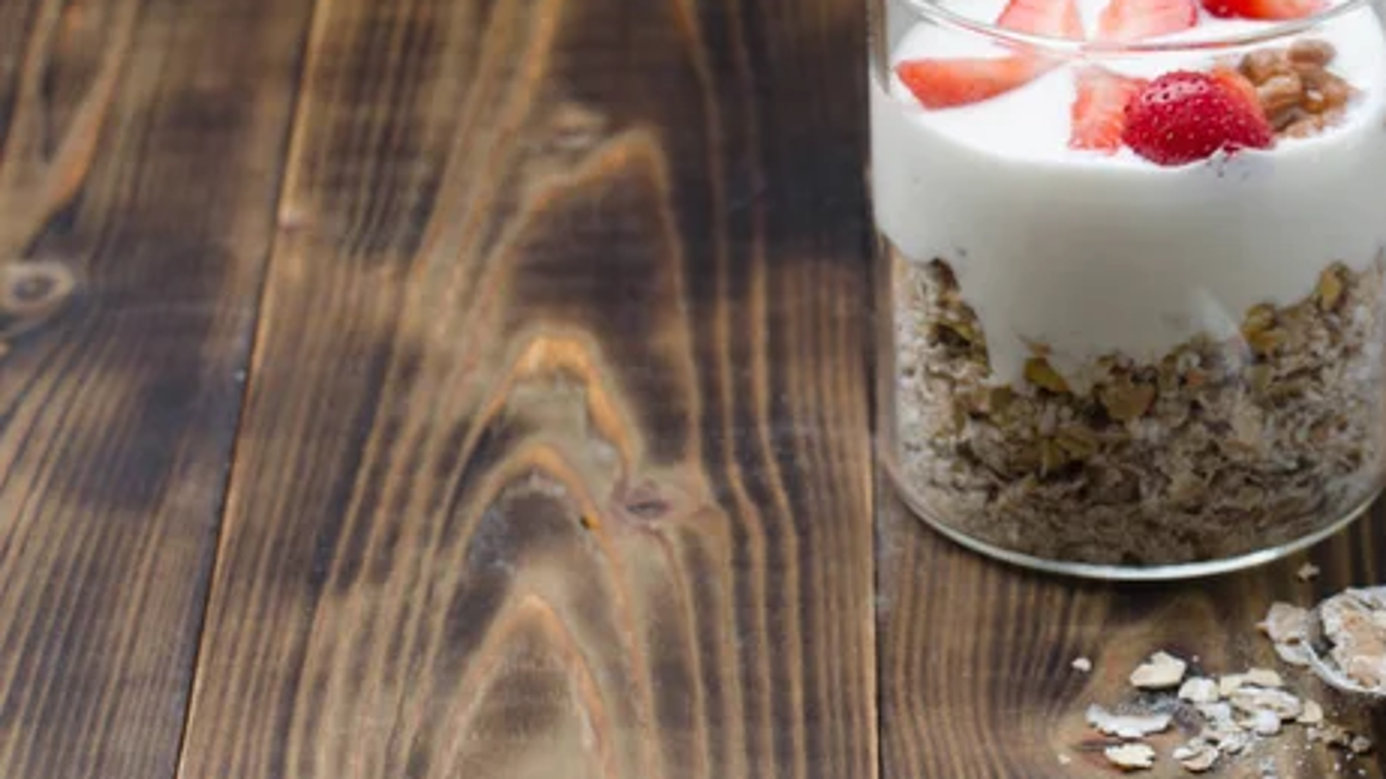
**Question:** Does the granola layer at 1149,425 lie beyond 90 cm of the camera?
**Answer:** No.

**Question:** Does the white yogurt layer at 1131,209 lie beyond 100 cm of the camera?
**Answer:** No.

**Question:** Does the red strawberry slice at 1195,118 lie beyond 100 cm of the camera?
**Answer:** No.

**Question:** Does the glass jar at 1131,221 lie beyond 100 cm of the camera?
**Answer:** No.

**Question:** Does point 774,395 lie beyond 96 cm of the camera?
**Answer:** No.

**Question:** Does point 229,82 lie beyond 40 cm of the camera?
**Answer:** Yes.

